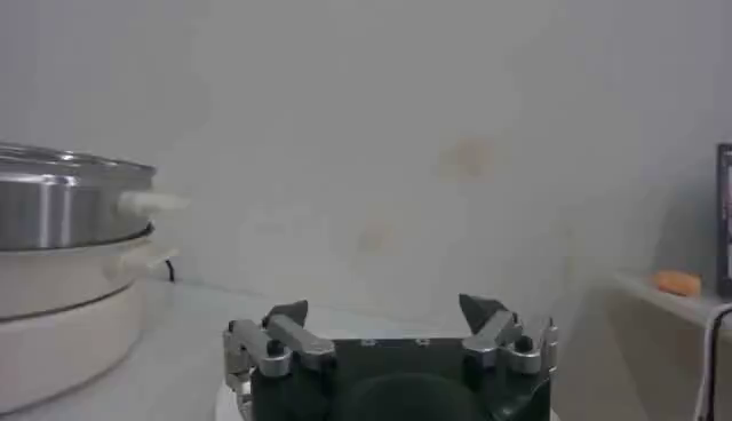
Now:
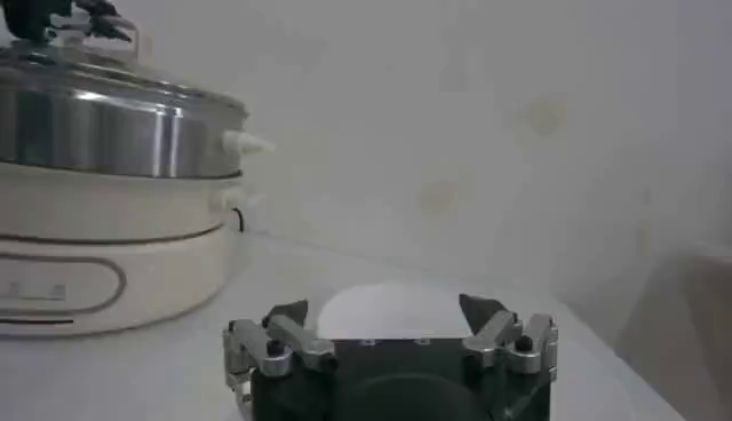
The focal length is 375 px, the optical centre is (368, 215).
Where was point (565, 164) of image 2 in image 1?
[492, 203]
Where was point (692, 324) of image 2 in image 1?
[620, 352]
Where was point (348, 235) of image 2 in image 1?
[285, 279]
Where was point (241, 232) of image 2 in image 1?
[171, 282]
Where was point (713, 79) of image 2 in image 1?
[615, 124]
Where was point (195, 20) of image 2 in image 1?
[125, 68]
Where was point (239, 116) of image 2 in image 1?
[146, 174]
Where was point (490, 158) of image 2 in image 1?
[421, 200]
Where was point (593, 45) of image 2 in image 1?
[509, 93]
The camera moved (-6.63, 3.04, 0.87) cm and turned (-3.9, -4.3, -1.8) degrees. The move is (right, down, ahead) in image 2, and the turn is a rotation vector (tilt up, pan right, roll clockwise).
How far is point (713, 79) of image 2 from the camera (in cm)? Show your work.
In image 1: (615, 124)
Lens distortion: small
Corrected for the turn = (615, 124) rotated by (3.9, 4.3, 1.8) degrees = (666, 99)
Parallax in x = 666 - 713 = -47 px
Pixels from centre = 666 - 368 = 298 px
Depth = (focal length * move right - pixels from centre * move ahead) / parallax = (375 * (-6.63) - 298 * 0.87) / (-47) = (-2486.25 - 259.26) / (-47) = -2745.51 / (-47) = 58.4 cm
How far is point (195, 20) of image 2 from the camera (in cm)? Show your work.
In image 1: (125, 68)
Lens distortion: small
Corrected for the turn = (125, 68) rotated by (3.9, 4.3, 1.8) degrees = (162, 38)
Parallax in x = 162 - 195 = -33 px
Pixels from centre = 162 - 368 = -206 px
Depth = (focal length * move right - pixels from centre * move ahead) / parallax = (375 * (-6.63) - (-206) * 0.87) / (-33) = (-2486.25 - (-179.22)) / (-33) = -2307.03 / (-33) = 69.9 cm
